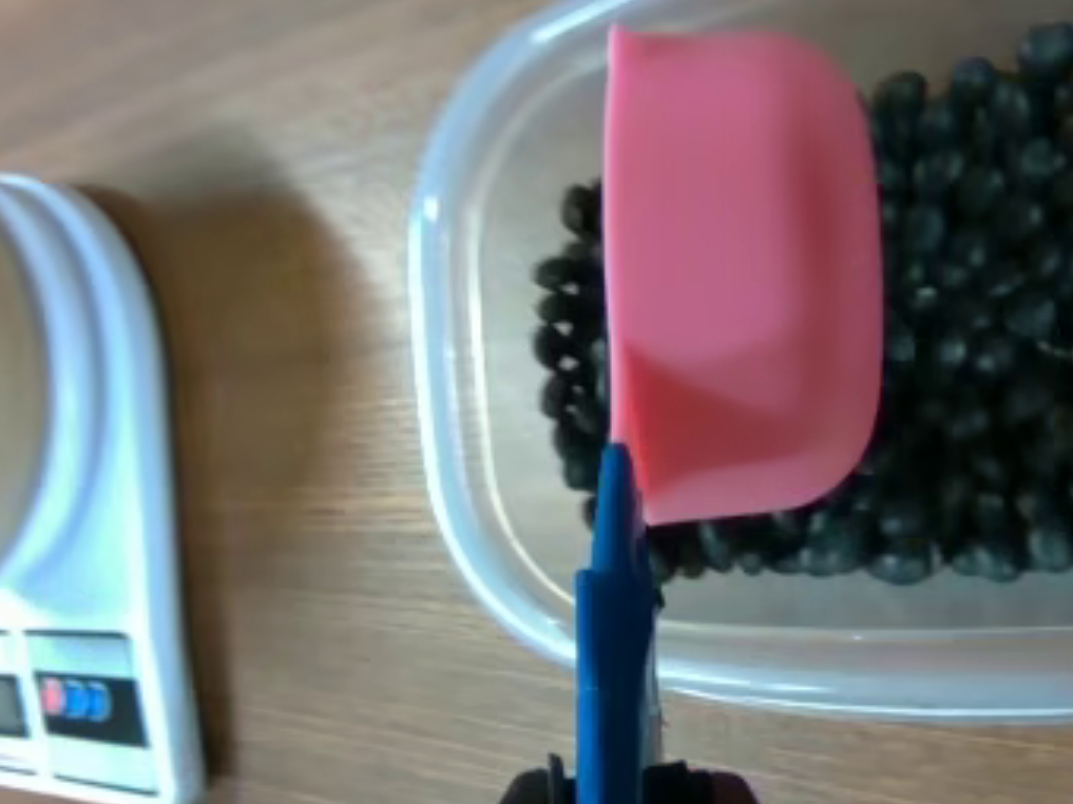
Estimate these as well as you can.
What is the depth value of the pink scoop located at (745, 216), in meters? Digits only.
0.128
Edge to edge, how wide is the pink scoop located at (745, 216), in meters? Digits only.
0.036
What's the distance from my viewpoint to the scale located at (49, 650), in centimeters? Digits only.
35.2
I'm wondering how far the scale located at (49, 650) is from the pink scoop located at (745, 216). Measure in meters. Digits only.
0.327
